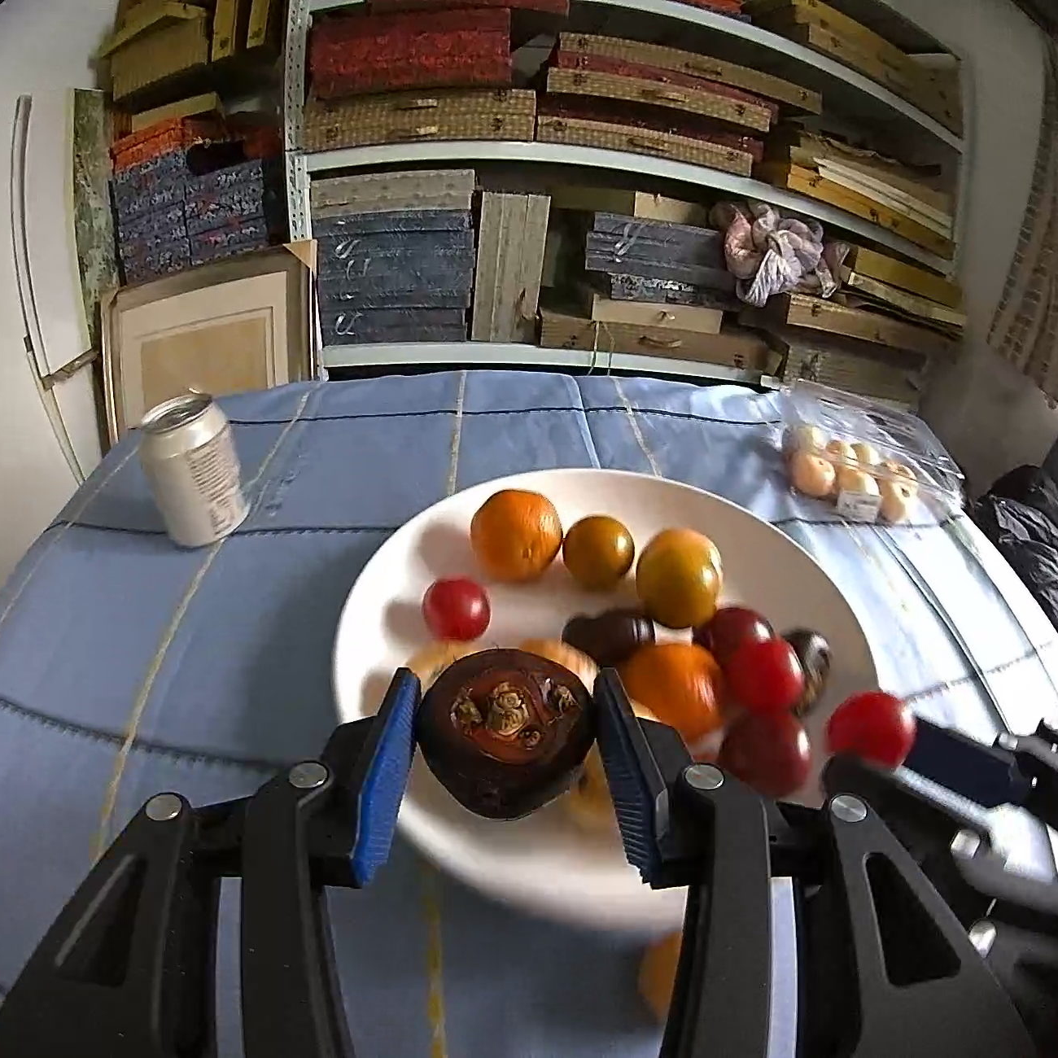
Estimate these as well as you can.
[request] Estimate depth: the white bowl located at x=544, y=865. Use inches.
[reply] Roughly 5.9 in.
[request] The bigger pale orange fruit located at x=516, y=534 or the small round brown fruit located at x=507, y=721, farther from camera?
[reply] That would be the bigger pale orange fruit.
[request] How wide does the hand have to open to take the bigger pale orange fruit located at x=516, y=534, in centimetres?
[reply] Probably around 4.7 cm.
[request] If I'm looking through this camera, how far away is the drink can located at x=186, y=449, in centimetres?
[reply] 25.0 cm.
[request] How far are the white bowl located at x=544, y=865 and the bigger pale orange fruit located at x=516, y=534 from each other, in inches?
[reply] 6.0 in or so.
